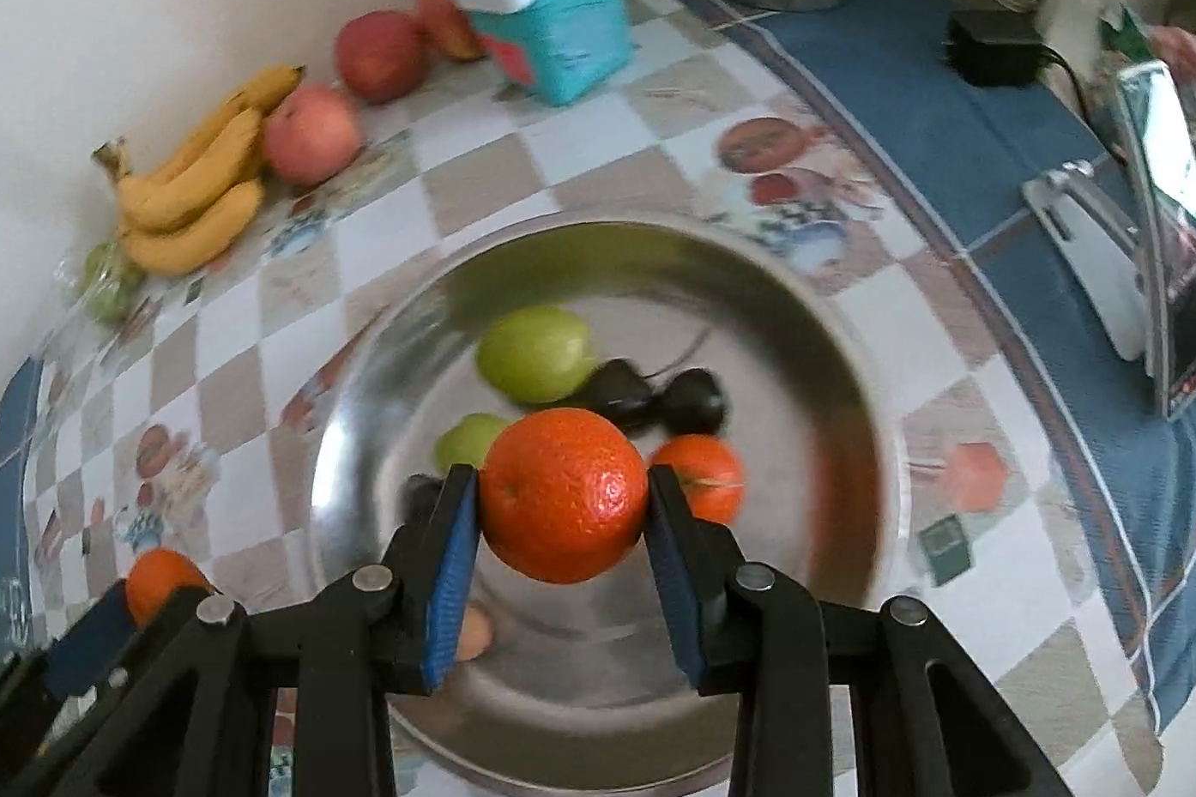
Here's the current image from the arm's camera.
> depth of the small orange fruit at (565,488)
That's 0.10 m.
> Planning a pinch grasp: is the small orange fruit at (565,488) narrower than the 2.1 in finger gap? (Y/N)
Y
